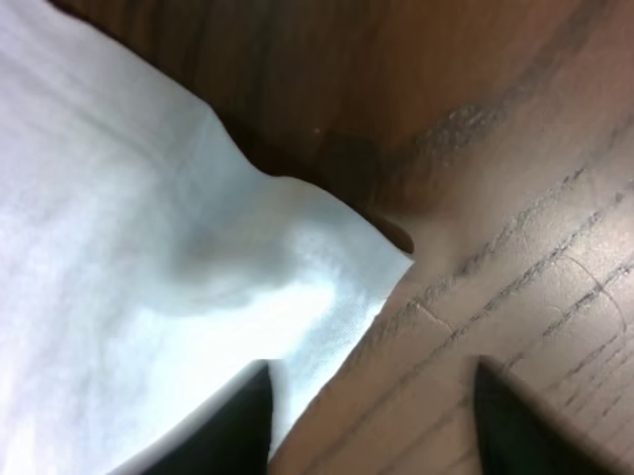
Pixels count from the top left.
Prompt: Estimate the gripper-frame move that brings the fingertips to the white cloth at pixel x=157, y=265. (Unit: inches) Digits only. Count right and down and forward as positive.
Response: -2.3, -0.6, 1.3

